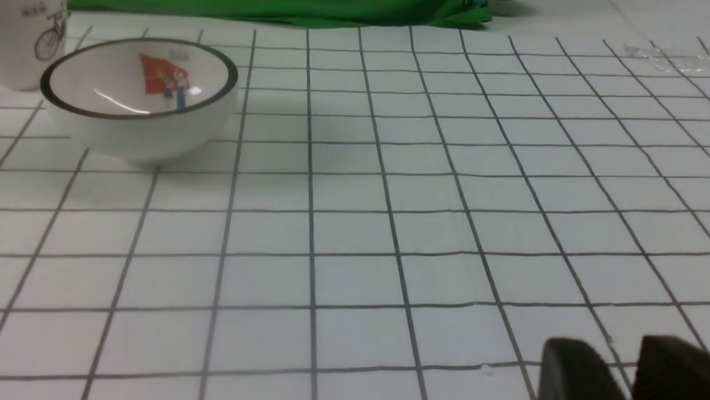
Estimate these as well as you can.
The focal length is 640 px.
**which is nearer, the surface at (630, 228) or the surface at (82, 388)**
The surface at (82, 388) is in front.

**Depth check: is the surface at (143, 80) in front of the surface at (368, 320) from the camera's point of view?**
No.

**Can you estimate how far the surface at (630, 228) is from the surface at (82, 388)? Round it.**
That's roughly 31 cm.

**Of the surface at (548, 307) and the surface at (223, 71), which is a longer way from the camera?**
The surface at (223, 71) is the more distant one.

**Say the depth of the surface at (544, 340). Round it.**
Depth: 31 cm.

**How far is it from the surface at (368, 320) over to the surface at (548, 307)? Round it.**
About 9 cm.

